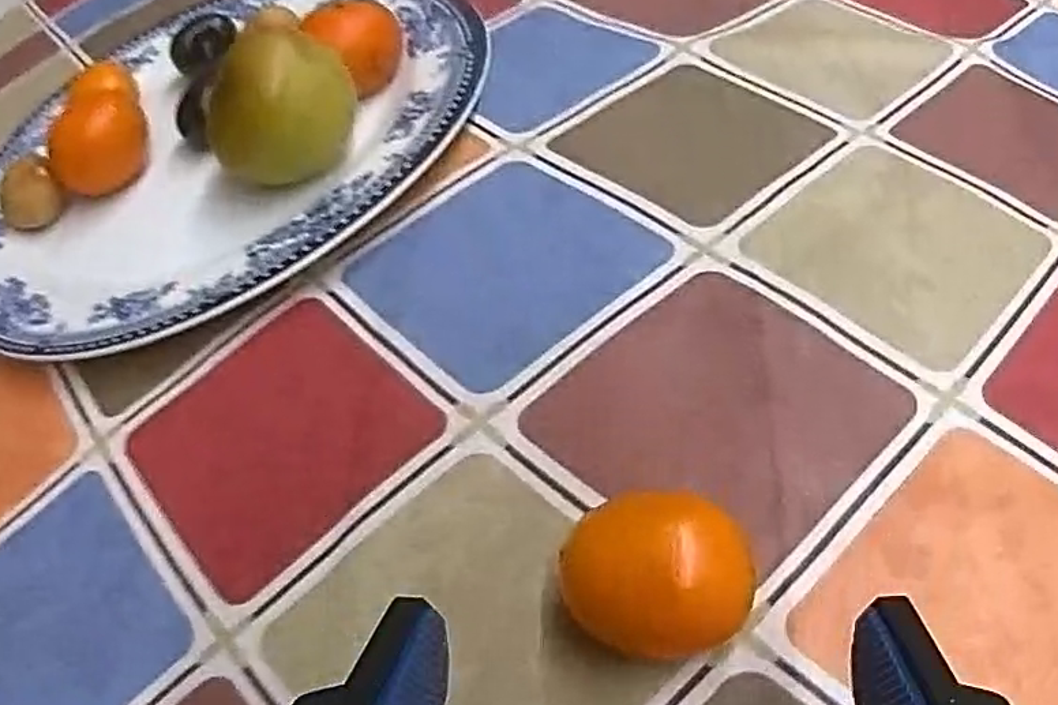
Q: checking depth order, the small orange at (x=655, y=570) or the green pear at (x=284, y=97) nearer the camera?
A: small orange
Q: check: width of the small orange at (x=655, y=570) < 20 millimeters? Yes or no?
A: No
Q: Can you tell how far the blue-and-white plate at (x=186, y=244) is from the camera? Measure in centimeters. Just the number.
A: 23
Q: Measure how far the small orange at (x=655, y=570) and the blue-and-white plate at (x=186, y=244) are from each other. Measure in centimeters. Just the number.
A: 19
